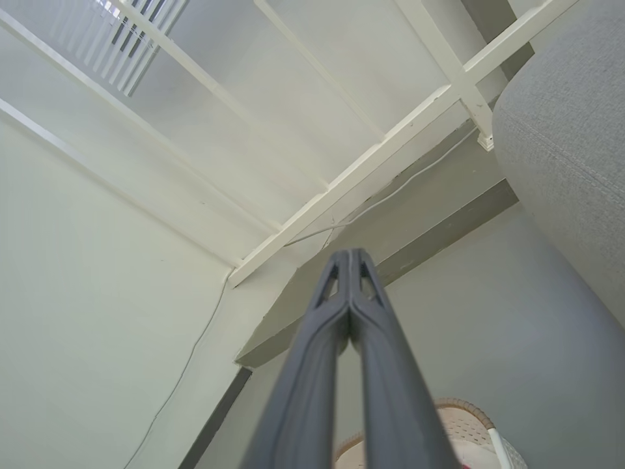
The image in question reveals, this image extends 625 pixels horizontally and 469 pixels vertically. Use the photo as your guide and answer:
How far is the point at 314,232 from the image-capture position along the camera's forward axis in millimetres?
1060

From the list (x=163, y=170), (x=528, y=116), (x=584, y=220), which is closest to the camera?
(x=584, y=220)

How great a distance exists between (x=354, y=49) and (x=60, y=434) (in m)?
1.27

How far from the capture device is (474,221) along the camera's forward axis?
677 mm

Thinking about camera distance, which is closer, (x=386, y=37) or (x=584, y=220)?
(x=584, y=220)

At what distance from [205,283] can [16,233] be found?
46.9 centimetres

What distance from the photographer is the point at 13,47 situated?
2.557 ft

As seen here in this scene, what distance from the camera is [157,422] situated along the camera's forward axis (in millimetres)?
950

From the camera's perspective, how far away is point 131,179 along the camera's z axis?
907 millimetres

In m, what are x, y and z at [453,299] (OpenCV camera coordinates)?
(0.291, 0.135, 0.630)

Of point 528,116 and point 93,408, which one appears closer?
point 528,116

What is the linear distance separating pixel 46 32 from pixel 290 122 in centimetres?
66.3

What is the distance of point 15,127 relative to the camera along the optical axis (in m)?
0.80

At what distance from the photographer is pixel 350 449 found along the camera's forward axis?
443 millimetres

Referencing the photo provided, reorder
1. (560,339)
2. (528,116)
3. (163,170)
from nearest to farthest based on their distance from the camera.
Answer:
1. (528,116)
2. (560,339)
3. (163,170)

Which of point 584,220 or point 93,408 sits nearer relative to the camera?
point 584,220

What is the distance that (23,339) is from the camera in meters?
0.80

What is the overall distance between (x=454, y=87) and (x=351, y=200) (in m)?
0.48

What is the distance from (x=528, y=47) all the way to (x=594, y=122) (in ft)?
2.29

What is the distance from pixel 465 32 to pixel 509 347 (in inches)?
31.47

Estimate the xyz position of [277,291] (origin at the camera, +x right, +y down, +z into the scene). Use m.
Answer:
(-0.121, 0.200, 1.114)

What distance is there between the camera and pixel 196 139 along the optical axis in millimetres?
993

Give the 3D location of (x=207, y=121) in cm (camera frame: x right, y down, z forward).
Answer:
(-31.1, -33.5, 96.1)
